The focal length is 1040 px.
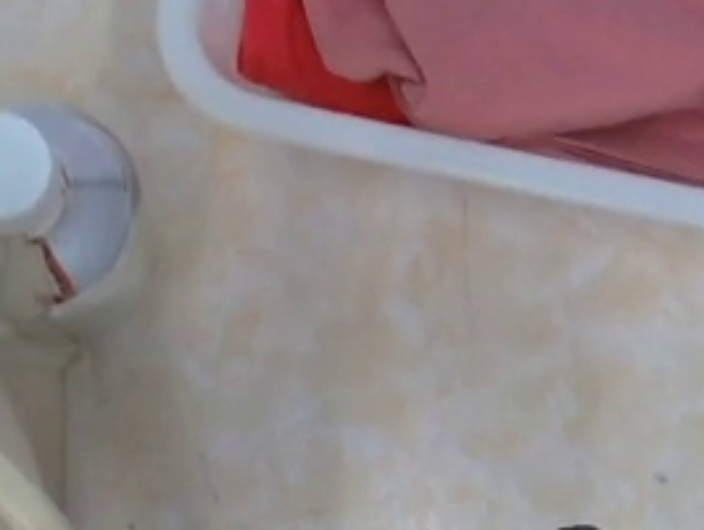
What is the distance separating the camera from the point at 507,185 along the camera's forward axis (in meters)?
0.367

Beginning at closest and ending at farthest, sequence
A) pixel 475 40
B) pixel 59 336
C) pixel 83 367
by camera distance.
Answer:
1. pixel 475 40
2. pixel 59 336
3. pixel 83 367

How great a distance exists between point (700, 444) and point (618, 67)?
0.180 metres

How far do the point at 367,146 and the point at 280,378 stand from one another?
0.428 feet

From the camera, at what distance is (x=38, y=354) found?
436mm

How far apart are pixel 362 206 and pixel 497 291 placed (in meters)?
0.071

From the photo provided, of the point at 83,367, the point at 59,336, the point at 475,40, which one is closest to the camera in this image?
the point at 475,40

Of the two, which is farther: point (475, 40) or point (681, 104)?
point (681, 104)

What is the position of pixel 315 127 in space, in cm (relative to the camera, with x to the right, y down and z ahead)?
(-1.3, -4.6, 36.1)

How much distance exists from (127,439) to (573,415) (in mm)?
198

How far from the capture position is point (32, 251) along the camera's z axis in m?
0.315

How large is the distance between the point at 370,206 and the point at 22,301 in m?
0.181

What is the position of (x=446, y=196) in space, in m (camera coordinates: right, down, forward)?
(0.042, -0.029, 0.472)

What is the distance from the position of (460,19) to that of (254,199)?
12.8 cm

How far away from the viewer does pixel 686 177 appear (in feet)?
1.413

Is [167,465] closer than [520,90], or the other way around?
[520,90]

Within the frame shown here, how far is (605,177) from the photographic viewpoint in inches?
14.55

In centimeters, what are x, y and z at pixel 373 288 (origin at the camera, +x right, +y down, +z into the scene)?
(0.9, 1.1, 46.1)

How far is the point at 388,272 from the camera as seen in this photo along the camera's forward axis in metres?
0.463

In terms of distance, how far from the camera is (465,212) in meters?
0.472

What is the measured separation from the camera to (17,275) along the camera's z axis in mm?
322

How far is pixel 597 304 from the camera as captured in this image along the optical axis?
0.474 meters

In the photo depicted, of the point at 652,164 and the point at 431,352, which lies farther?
the point at 431,352
